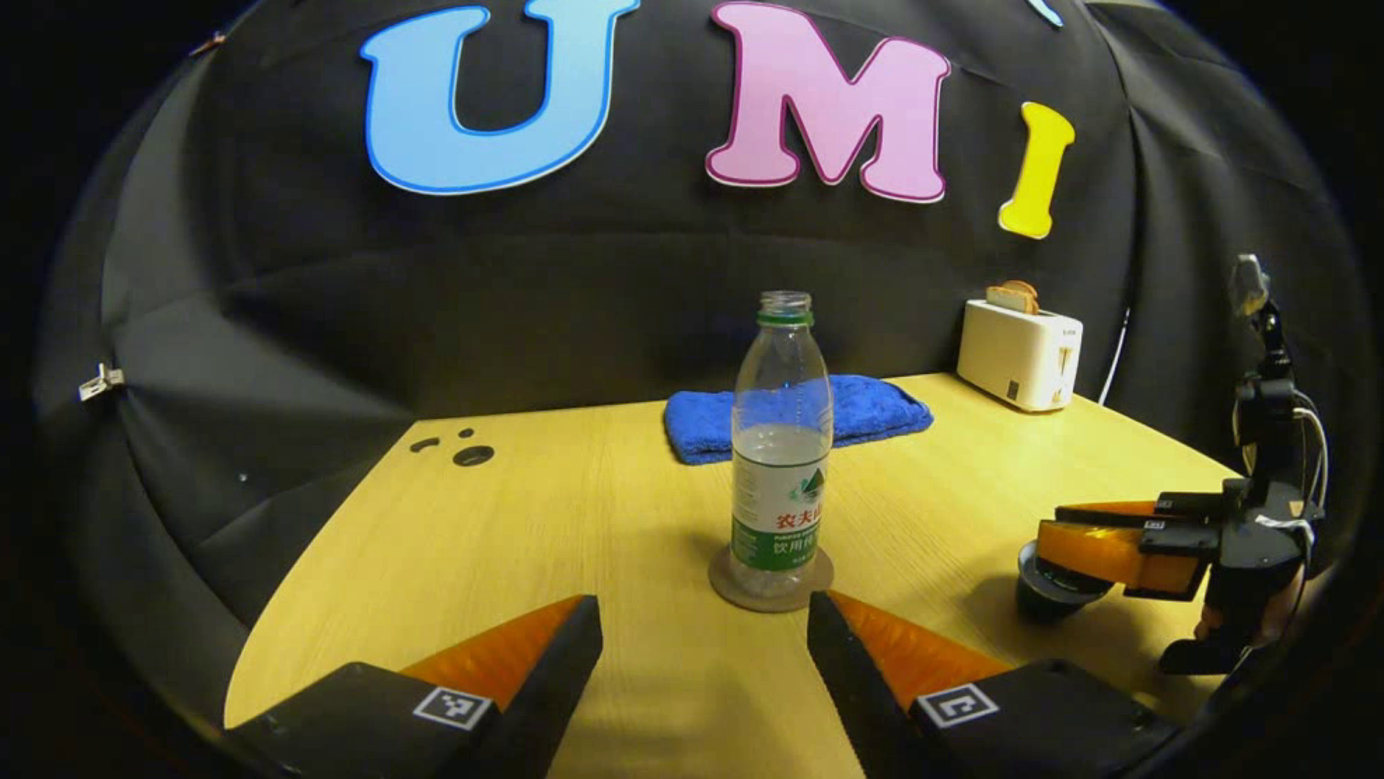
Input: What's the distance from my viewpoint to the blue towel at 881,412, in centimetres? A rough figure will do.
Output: 55 centimetres
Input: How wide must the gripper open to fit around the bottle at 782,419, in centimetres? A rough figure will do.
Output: 6 centimetres
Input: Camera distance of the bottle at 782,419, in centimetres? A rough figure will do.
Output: 24 centimetres
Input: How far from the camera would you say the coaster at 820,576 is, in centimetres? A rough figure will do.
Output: 30 centimetres
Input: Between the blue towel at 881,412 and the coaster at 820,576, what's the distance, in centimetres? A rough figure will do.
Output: 31 centimetres
